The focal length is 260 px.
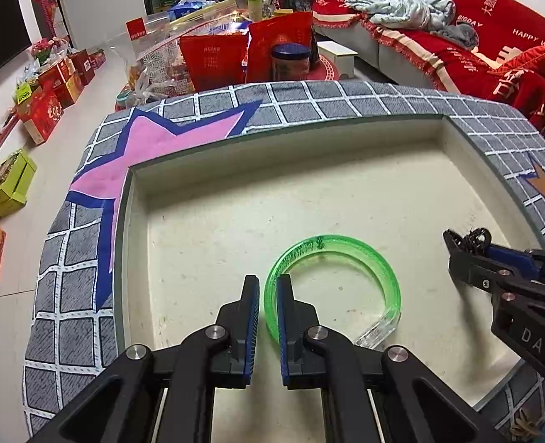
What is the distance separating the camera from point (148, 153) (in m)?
0.22

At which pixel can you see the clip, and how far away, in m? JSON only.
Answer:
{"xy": [476, 238], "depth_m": 0.129}

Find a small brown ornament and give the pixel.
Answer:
(524, 429)

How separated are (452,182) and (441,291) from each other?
0.11 metres

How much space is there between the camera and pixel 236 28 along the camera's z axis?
60.7 cm

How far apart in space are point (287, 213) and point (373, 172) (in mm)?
82

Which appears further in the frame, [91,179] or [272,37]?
[272,37]

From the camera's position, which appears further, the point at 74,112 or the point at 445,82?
the point at 74,112

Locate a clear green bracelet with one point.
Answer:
(350, 242)

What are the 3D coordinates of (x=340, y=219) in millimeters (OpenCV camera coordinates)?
(46, -1, 170)

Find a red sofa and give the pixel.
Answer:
(495,37)

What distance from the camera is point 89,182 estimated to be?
0.20 m

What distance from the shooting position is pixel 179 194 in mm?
181

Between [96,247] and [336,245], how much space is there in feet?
0.57

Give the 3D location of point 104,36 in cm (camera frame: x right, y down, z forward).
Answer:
(-275.2, -302.5, 267.7)

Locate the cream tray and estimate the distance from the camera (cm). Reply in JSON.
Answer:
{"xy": [125, 223], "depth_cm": 14.2}

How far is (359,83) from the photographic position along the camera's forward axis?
0.28 metres

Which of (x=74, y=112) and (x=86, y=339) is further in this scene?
(x=74, y=112)

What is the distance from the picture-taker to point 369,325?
12.9 cm

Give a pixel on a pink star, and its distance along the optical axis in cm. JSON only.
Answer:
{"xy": [167, 140], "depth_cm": 23.2}

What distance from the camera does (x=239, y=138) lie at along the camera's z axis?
0.565ft

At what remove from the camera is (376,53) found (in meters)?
1.17

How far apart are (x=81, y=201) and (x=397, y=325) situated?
26.6cm
